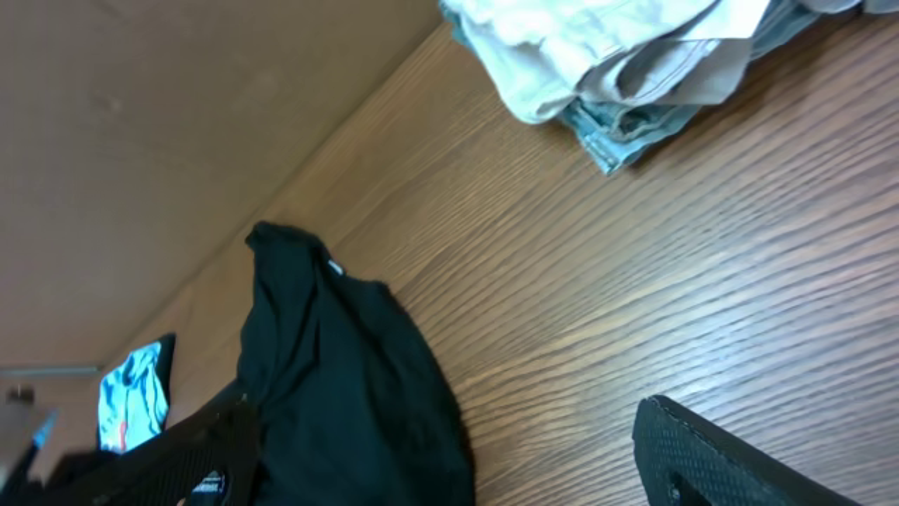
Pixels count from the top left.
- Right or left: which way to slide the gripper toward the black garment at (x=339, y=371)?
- The answer is left.
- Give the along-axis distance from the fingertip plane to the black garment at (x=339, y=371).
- 30.3cm ahead.
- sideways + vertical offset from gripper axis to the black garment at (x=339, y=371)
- Move 11.2cm to the left and 23.7cm down.
